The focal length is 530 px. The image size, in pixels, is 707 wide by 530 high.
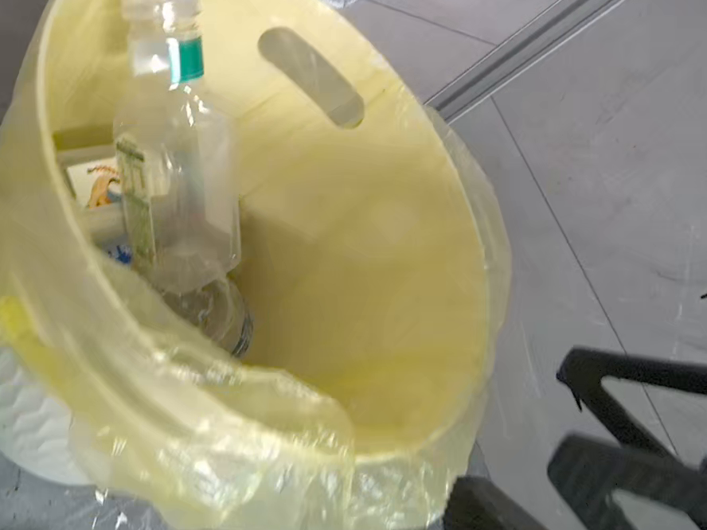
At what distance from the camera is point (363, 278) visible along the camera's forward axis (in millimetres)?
393

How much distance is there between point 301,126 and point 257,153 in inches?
1.65

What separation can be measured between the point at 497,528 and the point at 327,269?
0.325m

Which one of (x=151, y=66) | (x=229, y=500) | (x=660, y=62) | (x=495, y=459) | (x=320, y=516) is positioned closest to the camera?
(x=229, y=500)

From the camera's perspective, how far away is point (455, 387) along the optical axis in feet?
0.933

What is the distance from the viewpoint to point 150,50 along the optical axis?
252 millimetres

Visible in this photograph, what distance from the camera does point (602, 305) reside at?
2.468 feet

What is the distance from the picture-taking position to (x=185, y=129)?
0.268 m

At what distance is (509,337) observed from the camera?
2.699ft

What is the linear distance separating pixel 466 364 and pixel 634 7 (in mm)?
579

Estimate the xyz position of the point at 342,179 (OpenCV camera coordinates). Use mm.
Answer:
(-11, -60, 404)

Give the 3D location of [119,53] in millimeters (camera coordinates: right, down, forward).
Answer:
(-133, -114, 277)

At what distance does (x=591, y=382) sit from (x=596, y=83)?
1.818 ft

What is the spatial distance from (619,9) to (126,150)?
65.1 centimetres

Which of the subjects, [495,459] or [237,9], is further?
[495,459]

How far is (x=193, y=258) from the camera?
0.303m

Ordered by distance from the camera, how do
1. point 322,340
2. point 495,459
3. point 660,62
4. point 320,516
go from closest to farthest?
point 320,516 → point 322,340 → point 660,62 → point 495,459

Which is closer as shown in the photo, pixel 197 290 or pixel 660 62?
pixel 197 290

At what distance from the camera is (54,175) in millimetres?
158

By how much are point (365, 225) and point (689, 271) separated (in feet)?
1.470

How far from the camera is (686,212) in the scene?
0.696 m

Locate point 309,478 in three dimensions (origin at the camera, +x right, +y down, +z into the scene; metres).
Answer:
(-0.017, 0.067, 0.191)
